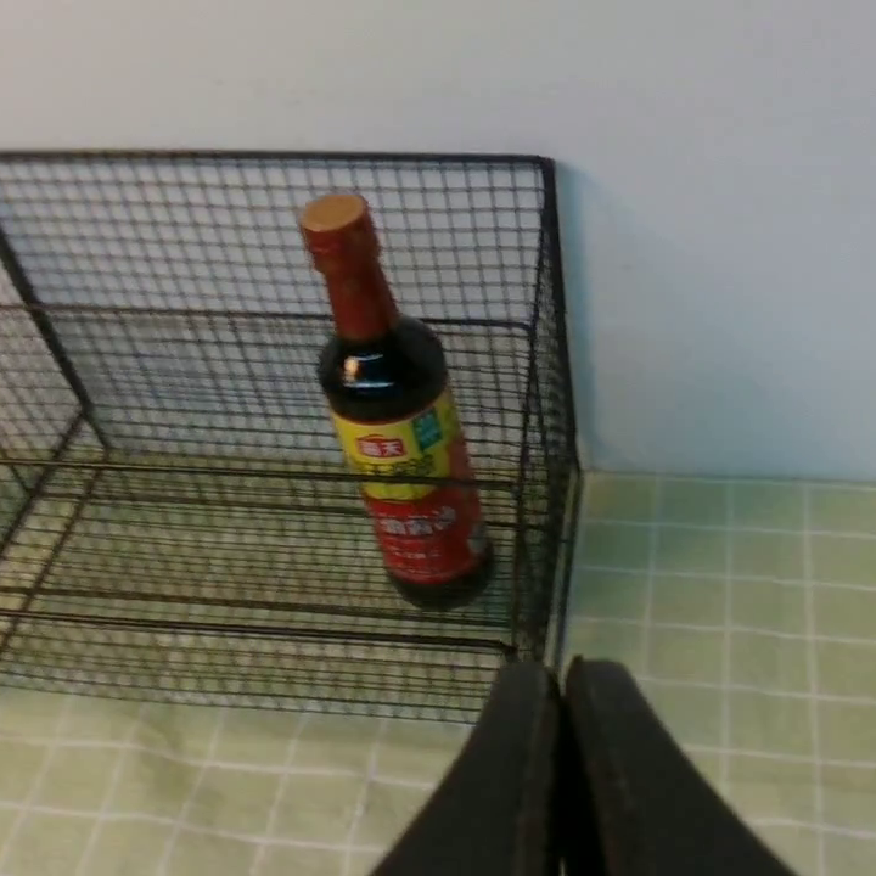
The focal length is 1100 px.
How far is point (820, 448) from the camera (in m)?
0.71
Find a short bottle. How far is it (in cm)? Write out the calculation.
Pixel: (383, 357)
Edge pixels: (334, 420), (447, 382)
Apparent size = √((447 − 334)² + (420 − 382)²) = 119 px
True size ≈ 5.8 cm
Depth = focal length × true size ÷ apparent size = 1100 × 5.8 ÷ 119 = 53.6 cm
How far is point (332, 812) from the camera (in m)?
0.60
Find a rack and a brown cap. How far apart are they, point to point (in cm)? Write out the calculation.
Rack: pixel (118, 488), depth ≈ 80.4 cm
Brown cap: pixel (335, 217), depth ≈ 48.2 cm
Difference across the image ≈ 24.7 cm
Depth difference = 80.4 − 48.2 = 32.2 cm
Straight-line distance = √(difference across the image² + depth difference²) = √(24.7² + 32.2²) = 40.6 cm
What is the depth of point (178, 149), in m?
0.62
